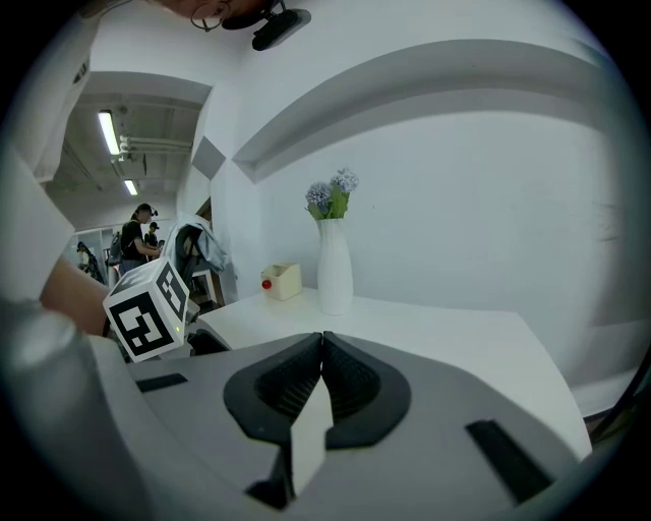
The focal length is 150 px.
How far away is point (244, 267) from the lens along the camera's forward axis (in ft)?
2.933

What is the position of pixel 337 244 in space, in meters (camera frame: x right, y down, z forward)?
(0.026, -0.030, 0.358)

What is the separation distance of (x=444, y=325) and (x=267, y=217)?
3.146 ft

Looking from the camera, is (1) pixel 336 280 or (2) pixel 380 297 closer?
(1) pixel 336 280

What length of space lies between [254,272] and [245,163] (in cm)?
72.4

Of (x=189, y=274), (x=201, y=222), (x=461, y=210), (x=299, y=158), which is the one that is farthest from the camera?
(x=299, y=158)

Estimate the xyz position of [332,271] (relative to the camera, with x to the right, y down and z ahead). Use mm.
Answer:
(14, 33, 363)

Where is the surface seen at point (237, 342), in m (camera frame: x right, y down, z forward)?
(-0.186, 0.179, 0.273)

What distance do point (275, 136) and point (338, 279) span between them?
0.794m

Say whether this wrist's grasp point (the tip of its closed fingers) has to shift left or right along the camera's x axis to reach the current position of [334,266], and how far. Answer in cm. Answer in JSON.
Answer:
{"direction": "right", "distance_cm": 2.6}

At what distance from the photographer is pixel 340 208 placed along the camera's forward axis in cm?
31.6

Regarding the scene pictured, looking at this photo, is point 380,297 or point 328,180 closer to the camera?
point 380,297

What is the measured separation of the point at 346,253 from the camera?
37.3 centimetres

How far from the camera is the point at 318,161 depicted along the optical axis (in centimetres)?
61.1

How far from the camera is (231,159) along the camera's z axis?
77.4 centimetres

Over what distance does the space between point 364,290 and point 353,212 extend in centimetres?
30.4

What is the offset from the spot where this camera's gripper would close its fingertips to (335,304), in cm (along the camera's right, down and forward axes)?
(2.9, 6.6, 26.7)

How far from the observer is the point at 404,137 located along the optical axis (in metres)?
0.402

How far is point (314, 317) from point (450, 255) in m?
0.434

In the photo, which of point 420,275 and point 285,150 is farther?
point 285,150

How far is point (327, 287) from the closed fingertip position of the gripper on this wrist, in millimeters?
267

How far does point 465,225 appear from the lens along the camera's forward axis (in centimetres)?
35.1

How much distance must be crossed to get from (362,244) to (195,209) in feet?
7.588

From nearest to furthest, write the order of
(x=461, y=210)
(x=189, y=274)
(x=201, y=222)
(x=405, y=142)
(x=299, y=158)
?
(x=461, y=210)
(x=405, y=142)
(x=189, y=274)
(x=201, y=222)
(x=299, y=158)

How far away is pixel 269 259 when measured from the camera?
0.937m

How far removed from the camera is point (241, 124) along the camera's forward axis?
2.234 ft

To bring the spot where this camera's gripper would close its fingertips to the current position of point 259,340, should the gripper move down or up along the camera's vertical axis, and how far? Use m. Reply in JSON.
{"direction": "down", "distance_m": 0.121}
